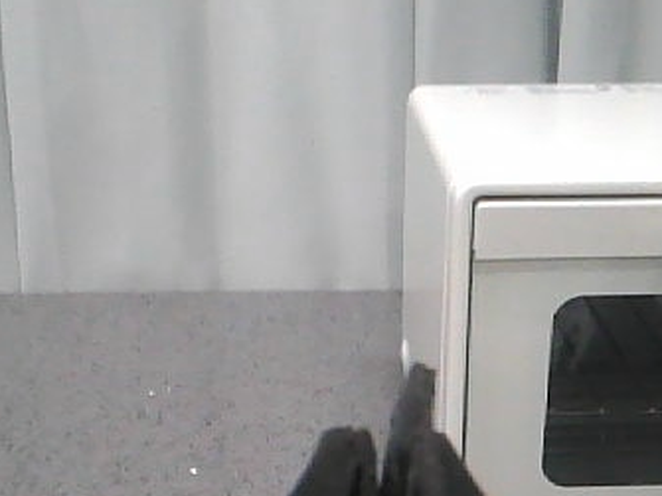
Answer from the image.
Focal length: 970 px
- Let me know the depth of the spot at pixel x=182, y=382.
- 65.3 cm
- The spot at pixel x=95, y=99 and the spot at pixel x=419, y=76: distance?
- 24.8 cm
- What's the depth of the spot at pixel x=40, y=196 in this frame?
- 78.5 cm
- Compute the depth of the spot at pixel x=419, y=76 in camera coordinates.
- 74.9 cm
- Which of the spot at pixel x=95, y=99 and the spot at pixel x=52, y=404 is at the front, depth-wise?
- the spot at pixel x=52, y=404
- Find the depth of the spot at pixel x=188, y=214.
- 79.2 cm
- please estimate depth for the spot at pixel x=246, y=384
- 64.8 cm
